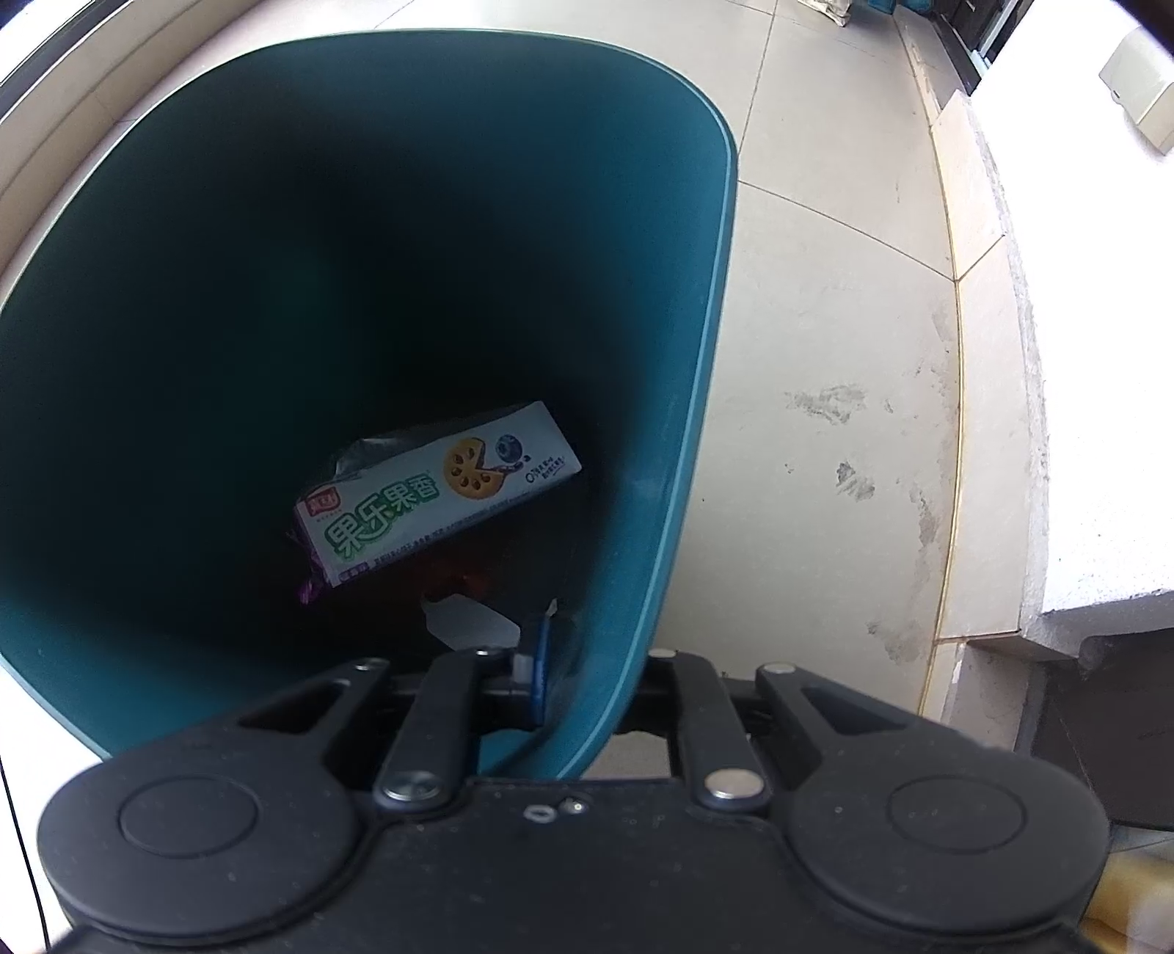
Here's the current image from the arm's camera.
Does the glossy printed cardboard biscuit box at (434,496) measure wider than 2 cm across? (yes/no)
Yes
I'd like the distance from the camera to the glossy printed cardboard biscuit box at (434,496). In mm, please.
About 300 mm
